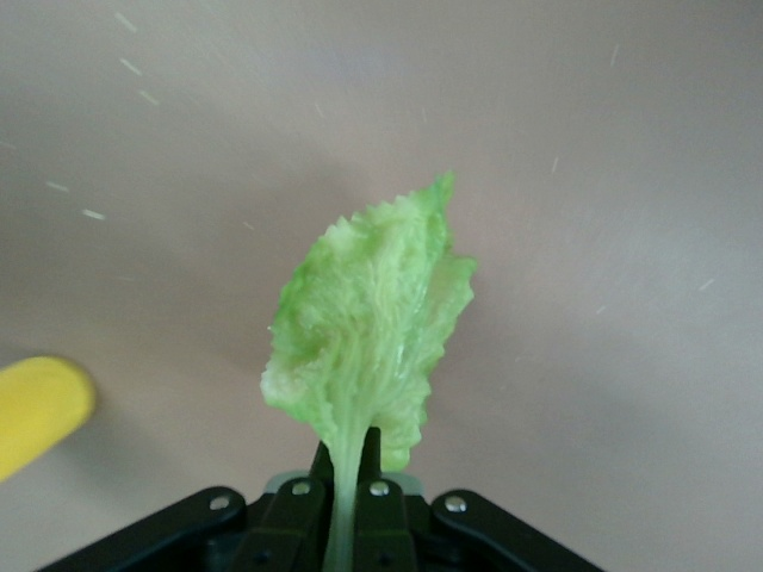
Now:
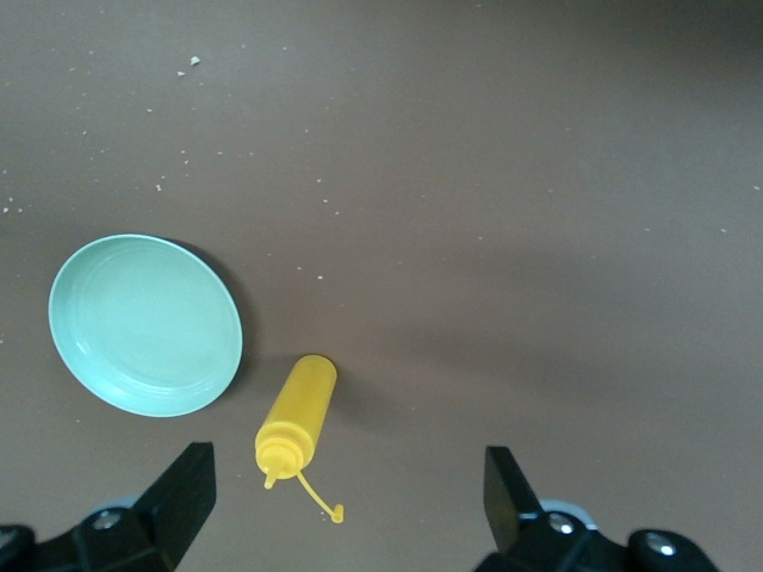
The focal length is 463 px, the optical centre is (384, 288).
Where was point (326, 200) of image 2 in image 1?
[135, 70]
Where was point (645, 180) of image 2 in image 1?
[724, 195]
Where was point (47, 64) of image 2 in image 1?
out of view
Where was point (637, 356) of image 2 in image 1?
[627, 506]
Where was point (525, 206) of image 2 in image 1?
[501, 184]
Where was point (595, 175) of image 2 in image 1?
[640, 162]
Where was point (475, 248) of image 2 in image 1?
hidden
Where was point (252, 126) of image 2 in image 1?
out of view
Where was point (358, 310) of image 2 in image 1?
[154, 296]
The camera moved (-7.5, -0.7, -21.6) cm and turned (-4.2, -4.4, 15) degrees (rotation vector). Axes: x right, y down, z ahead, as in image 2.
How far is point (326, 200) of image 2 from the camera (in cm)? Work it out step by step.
In image 1: (135, 70)
Lens distortion: small
Without the rotation = (135, 70) rotated by (4.2, 4.4, -15) degrees = (121, 106)
Disparity in x = 121 − 326 = -205 px
Pixels from centre = 121 − 384 = -263 px
Depth = (focal length × move right − pixels from centre × move ahead) ÷ disparity = (463 × (-7.5) − (-263) × (-21.6)) ÷ (-205) = (-3472.5 − 5680.8) ÷ (-205) = -9153.3 ÷ (-205) = 44.7 cm
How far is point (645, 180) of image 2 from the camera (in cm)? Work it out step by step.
In image 1: (724, 195)
Lens distortion: small
Without the rotation = (724, 195) rotated by (4.2, 4.4, -15) degrees = (747, 55)
Disparity in y = 55 − 180 = -125 px
Pixels from centre = 55 − 288 = -233 px
Depth = (focal length × move down − pixels from centre × move ahead) ÷ disparity = (463 × (-0.7) − (-233) × (-21.6)) ÷ (-125) = (-324.1 − 5032.8) ÷ (-125) = -5356.9 ÷ (-125) = 42.9 cm
